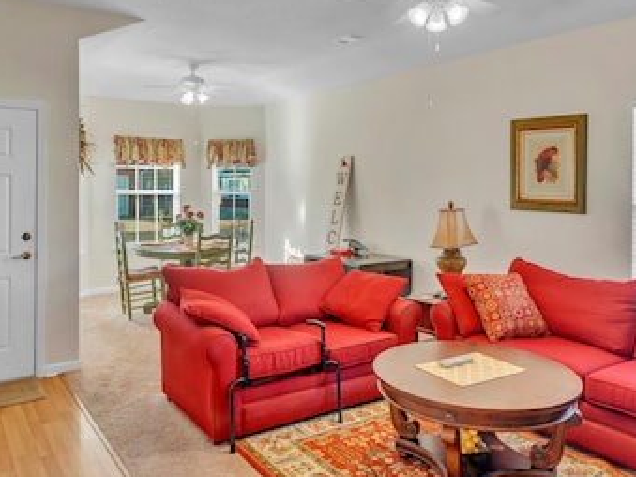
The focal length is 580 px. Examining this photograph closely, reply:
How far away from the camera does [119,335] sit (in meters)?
5.54

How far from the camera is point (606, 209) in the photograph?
13.8 ft

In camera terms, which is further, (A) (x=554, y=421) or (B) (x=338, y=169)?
(B) (x=338, y=169)

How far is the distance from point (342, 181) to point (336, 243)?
741 millimetres

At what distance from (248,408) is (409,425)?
901 mm

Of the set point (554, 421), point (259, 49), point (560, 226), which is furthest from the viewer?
point (259, 49)

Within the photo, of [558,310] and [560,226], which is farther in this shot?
[560,226]

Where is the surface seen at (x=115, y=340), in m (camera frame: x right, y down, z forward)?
(-1.83, 0.91, 5.34)

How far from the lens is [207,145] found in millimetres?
8137

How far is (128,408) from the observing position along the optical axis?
12.4 feet

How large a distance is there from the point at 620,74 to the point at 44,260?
14.5ft

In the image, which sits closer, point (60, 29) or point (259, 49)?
point (60, 29)

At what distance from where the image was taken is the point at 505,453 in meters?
2.87

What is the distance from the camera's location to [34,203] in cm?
421

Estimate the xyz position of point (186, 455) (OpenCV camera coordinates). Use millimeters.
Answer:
(-689, 1122, 3161)

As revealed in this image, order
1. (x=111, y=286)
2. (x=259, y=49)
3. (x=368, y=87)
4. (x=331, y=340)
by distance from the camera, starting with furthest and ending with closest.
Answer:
(x=111, y=286), (x=368, y=87), (x=259, y=49), (x=331, y=340)

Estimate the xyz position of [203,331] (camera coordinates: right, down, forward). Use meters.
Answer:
(-0.65, 0.51, 3.32)

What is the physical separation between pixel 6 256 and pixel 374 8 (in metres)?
3.23

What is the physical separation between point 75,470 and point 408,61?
171 inches

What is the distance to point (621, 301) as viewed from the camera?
3452 mm

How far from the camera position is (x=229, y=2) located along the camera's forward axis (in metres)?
3.99

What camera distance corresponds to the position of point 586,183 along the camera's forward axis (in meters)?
4.32

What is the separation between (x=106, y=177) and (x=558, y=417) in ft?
20.8
